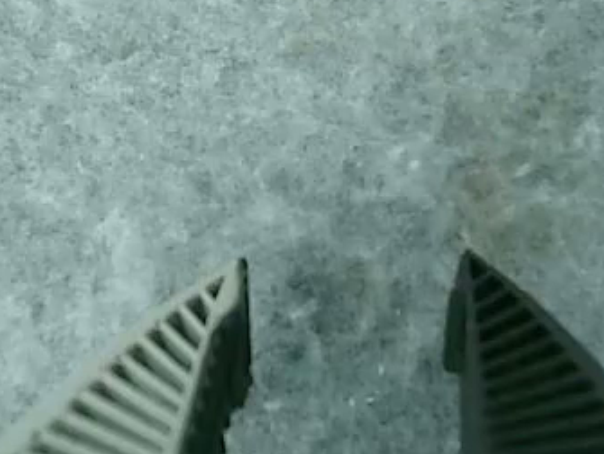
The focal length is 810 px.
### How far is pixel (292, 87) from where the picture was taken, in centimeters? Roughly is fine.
About 16cm.

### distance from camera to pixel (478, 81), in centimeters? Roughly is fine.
Looks like 16cm.

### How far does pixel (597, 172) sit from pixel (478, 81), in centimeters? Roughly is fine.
They're about 3cm apart.

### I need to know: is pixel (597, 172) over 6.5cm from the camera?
yes

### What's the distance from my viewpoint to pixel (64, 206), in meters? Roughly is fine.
I'd estimate 0.16m.

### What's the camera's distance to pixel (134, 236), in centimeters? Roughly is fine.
Estimated at 16cm.

